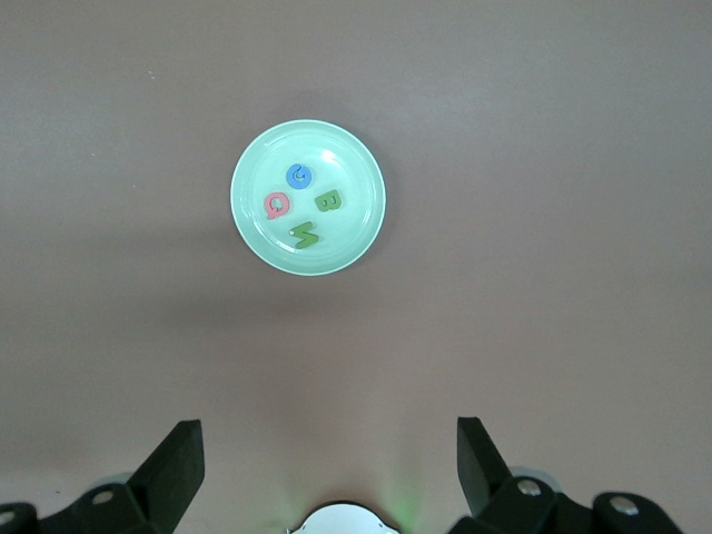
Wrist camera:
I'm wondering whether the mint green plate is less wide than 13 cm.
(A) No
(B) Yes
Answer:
A
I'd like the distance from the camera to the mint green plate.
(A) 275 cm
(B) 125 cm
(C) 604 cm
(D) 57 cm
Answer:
D
